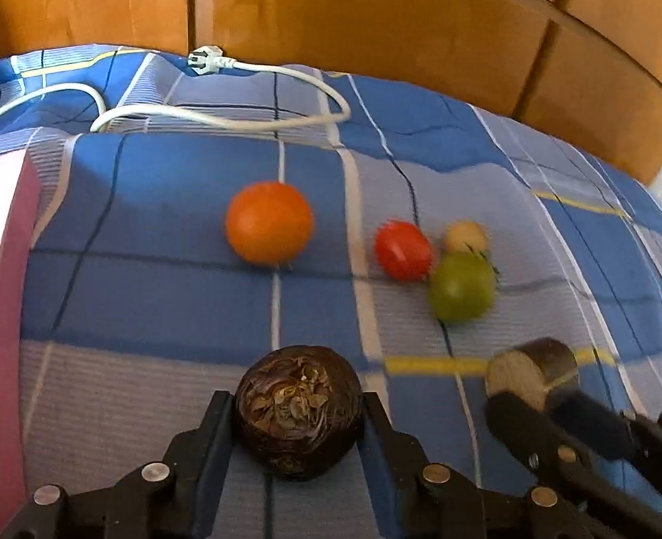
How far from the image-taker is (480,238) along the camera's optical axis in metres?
0.18

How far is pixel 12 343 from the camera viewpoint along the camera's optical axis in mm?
100

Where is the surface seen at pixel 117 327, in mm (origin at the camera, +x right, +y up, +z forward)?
(-85, -22, 129)

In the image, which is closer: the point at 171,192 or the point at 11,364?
the point at 11,364

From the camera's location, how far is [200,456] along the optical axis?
7.6 cm

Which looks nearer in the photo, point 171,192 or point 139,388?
point 139,388

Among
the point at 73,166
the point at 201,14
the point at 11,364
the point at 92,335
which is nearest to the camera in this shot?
the point at 11,364

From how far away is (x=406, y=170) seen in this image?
23.8 cm

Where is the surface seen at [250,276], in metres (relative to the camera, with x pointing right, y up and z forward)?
(-0.035, -0.003, 0.160)

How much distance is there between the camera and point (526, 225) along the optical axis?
0.23m

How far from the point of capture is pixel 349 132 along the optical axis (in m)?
0.26

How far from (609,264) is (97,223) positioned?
13.86 inches

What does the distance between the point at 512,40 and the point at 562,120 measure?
0.14 meters

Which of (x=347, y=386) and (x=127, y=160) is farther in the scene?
(x=127, y=160)

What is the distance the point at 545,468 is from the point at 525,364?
0.149ft

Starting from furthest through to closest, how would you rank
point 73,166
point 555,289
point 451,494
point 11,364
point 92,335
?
1. point 555,289
2. point 73,166
3. point 92,335
4. point 11,364
5. point 451,494

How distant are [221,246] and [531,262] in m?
0.18

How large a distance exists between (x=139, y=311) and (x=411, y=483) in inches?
4.75

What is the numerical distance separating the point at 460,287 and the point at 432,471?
0.311ft

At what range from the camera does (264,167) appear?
19.9 cm

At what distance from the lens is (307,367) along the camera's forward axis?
0.10m

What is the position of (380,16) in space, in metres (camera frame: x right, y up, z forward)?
(0.057, 0.258, 0.312)

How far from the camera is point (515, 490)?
0.377 feet
